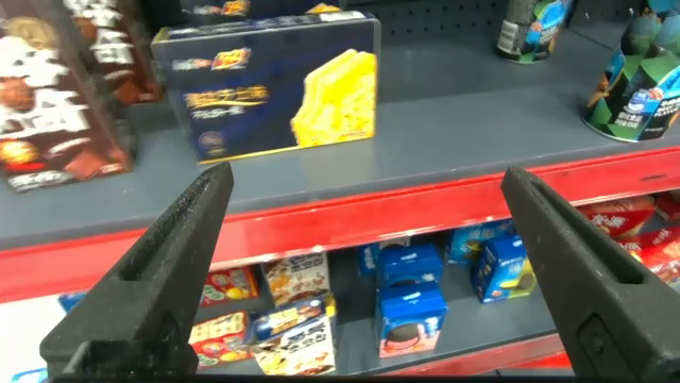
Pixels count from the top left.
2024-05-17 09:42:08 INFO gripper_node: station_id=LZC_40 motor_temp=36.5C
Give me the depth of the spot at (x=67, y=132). 0.263m.
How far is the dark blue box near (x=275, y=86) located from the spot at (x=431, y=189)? 0.151m.
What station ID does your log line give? LZC_40
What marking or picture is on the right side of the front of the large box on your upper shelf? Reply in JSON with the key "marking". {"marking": "a picture of yellow crackers or biscuits"}
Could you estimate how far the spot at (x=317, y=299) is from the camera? 0.496m.
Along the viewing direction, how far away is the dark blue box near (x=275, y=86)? 0.275m.
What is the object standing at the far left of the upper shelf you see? A brown snack package
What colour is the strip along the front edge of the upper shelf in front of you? Red
